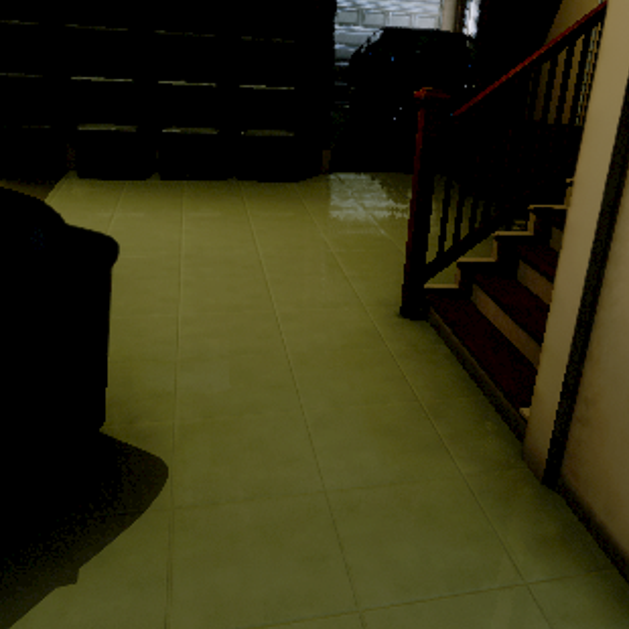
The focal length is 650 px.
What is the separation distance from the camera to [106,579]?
6.16ft

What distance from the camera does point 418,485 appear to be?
2247 mm

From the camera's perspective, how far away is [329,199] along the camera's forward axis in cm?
580

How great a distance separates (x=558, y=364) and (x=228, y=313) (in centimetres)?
191

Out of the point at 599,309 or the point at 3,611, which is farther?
the point at 599,309

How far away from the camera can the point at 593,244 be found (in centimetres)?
189

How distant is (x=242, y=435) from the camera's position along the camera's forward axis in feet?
8.24

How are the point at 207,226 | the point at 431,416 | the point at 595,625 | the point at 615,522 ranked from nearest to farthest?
1. the point at 595,625
2. the point at 615,522
3. the point at 431,416
4. the point at 207,226

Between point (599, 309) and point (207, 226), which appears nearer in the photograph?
point (599, 309)

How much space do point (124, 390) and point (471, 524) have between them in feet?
4.98

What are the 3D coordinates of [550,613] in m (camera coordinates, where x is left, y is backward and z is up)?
(-0.66, -1.76, -0.83)

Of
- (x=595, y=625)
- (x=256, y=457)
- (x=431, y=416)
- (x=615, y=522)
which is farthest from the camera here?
(x=431, y=416)

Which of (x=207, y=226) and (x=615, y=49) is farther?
(x=207, y=226)

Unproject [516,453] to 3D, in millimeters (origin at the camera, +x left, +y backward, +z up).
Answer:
(-780, -2425, -531)

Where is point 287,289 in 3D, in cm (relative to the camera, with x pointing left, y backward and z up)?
(14, -386, 15)

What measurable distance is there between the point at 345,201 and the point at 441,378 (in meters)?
3.12

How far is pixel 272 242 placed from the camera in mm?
4639

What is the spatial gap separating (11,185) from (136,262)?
2268 millimetres

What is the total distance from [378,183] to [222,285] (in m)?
3.08

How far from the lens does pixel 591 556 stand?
6.39 ft

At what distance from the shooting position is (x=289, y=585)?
1.85 metres

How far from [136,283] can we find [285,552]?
2.29m

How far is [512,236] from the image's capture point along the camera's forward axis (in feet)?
11.3
